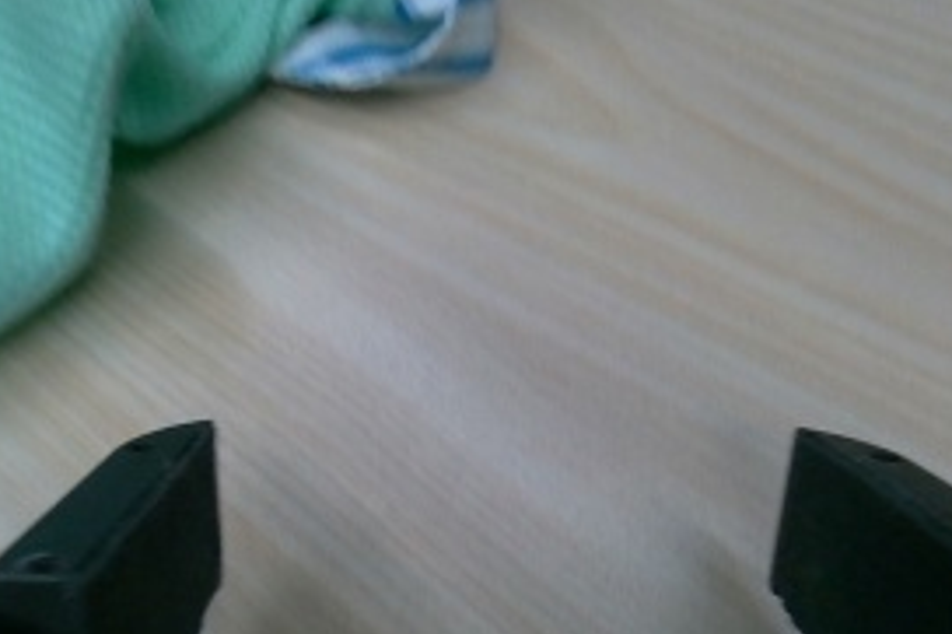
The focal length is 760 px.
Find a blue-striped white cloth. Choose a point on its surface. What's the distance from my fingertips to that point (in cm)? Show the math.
Where the fingertips would meet: at (482, 453), depth ≈ 11.2 cm
Blue-striped white cloth: at (425, 50), depth ≈ 15.0 cm
Forward = object depth − fingertip depth = 15.0 − 11.2 = 3.8 cm
Right of the fingertips ≈ -0.8 cm
Down from the fingertips ≈ -7.7 cm
Straight-line distance = √(forward² + right² + down²) = √(3.8² + (-0.8)² + (-7.7)²) = 8.6 cm
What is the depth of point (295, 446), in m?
0.123
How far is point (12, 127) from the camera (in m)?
0.119
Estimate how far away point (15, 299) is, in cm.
12.5
